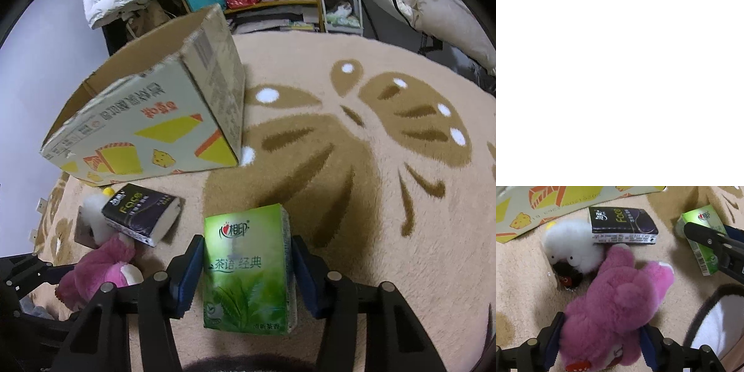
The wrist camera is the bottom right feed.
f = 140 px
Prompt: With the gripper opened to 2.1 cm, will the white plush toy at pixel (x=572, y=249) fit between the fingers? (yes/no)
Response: no

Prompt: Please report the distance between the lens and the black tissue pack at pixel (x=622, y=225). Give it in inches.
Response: 4.5 in

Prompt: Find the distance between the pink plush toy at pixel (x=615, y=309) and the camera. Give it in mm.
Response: 83 mm

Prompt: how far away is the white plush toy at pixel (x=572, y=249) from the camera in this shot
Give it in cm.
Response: 11.1 cm

